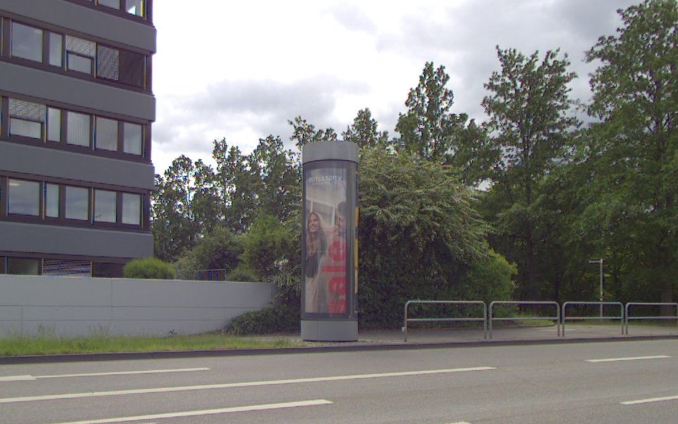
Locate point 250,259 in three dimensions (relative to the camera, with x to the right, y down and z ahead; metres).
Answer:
(-2.90, 1.46, 21.09)

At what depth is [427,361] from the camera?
12022mm

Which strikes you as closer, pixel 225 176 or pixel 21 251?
pixel 21 251

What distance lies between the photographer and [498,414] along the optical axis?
7513mm

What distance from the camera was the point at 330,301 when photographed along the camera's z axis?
16.1 m

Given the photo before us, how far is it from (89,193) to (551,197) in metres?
25.0

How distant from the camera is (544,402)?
8417mm

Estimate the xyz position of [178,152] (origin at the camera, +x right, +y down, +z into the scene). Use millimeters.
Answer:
(-19669, -7043, 78852)

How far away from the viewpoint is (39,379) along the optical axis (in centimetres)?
828

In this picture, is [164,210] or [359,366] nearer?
[359,366]

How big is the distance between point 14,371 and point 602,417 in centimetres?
779

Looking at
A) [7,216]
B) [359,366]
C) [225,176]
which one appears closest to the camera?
[359,366]

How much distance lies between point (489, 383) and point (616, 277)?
110 feet

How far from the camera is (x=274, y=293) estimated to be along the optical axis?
21.1 meters

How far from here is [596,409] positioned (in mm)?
8110

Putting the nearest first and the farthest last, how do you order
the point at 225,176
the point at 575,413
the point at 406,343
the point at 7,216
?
the point at 575,413 < the point at 406,343 < the point at 7,216 < the point at 225,176

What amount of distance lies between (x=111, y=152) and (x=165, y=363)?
22.5 metres

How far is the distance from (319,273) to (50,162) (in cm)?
1775

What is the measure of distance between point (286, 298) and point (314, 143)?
6490 millimetres

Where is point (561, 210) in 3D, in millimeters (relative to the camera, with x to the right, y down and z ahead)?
(11611, 43, 37018)

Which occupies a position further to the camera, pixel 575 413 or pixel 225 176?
pixel 225 176

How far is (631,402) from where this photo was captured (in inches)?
344

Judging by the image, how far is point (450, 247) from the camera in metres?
23.0
